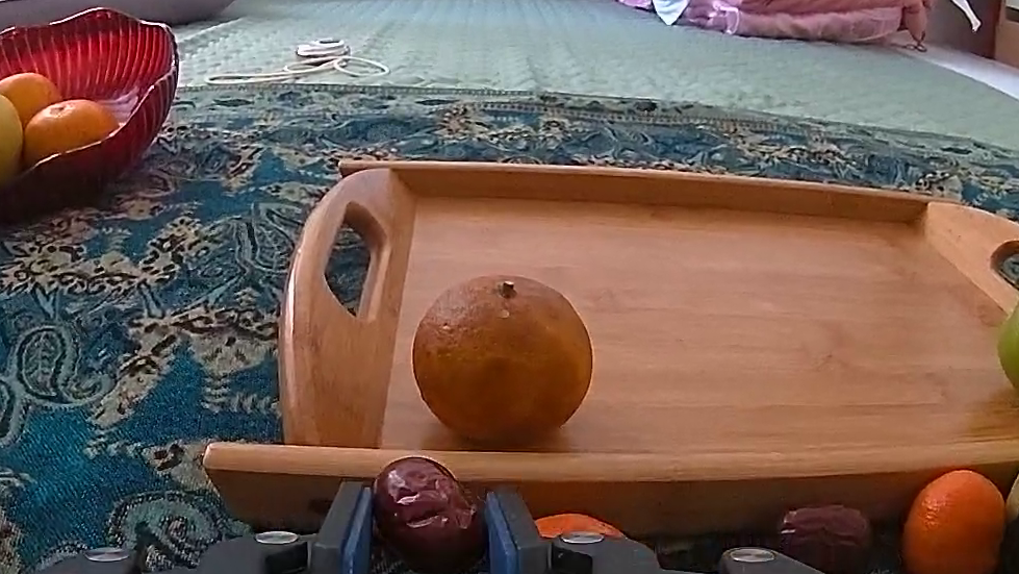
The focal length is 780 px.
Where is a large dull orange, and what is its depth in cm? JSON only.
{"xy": [503, 358], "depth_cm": 21.1}
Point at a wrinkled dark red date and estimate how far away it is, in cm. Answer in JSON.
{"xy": [426, 521], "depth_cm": 13.9}
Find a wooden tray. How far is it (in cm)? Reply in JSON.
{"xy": [752, 305], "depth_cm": 31.5}
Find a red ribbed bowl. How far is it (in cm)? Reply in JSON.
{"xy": [96, 61], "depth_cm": 55.5}
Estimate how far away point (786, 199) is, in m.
0.41
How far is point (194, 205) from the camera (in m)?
0.42
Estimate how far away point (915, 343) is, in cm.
28.7
